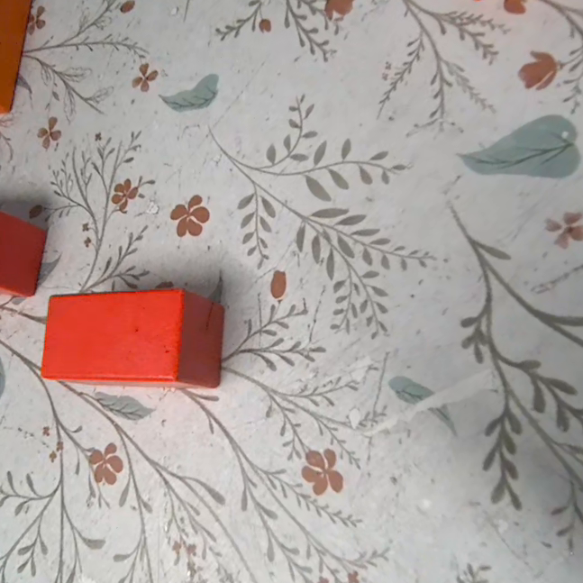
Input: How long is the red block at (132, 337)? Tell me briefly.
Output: It's 6.4 cm long.
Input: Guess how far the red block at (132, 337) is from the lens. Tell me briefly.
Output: I'd estimate 20.5 cm.
